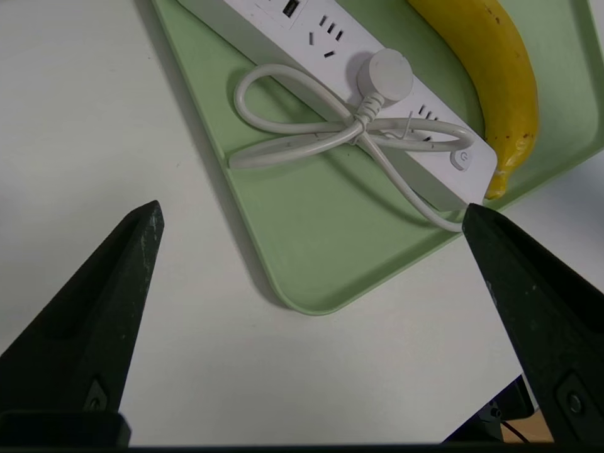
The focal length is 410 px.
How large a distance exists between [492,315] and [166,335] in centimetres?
25.6

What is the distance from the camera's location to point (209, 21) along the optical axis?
0.745ft

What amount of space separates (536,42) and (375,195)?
22.4 centimetres

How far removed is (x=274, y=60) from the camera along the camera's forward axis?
0.764 ft

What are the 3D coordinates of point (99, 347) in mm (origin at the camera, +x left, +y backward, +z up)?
(38, -73, -23)

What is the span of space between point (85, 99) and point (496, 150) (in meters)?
0.281

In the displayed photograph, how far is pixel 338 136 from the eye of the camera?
225 mm

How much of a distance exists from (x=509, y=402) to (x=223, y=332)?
411mm

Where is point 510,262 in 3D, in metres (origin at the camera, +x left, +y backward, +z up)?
(-0.051, -0.101, -0.009)

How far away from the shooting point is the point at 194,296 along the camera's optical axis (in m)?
0.231

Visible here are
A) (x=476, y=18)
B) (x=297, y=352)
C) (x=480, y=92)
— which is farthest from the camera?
(x=480, y=92)

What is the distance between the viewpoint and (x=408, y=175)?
281mm

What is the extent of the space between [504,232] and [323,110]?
167 mm

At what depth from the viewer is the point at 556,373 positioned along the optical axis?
8.6 centimetres

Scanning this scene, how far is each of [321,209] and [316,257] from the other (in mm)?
32

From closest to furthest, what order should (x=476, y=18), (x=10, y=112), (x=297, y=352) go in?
(x=10, y=112) < (x=297, y=352) < (x=476, y=18)

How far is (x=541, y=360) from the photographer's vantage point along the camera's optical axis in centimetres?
9.1

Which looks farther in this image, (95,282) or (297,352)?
(297,352)

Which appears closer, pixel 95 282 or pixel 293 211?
pixel 95 282

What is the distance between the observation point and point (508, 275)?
0.102m

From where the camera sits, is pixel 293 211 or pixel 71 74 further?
pixel 293 211

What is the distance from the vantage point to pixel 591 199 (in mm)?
395

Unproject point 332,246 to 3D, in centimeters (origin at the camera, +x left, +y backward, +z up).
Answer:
(-2.0, -26.8, -1.3)
